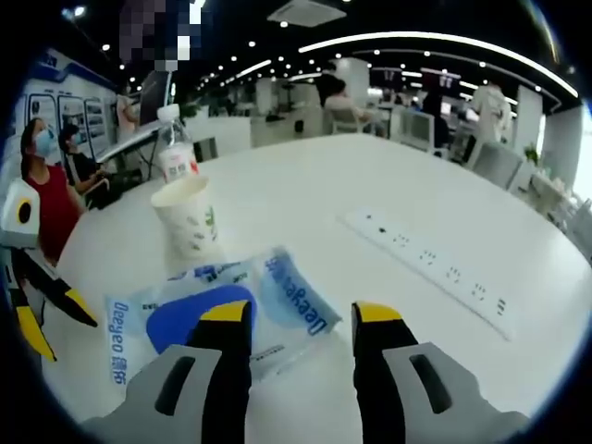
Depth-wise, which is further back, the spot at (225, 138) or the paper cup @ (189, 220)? spot at (225, 138)
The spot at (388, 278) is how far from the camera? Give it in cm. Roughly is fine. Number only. 18
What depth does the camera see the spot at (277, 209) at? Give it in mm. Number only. 289
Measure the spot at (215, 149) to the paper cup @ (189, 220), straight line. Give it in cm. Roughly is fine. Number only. 181
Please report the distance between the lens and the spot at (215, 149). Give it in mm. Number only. 1695
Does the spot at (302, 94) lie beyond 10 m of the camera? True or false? False
